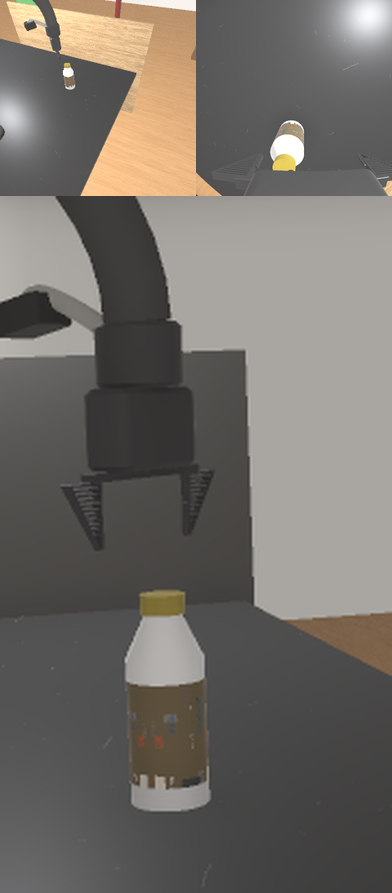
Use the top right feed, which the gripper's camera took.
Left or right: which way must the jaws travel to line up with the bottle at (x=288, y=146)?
Left.
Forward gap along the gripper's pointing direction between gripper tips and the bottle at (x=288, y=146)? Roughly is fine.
2 in.
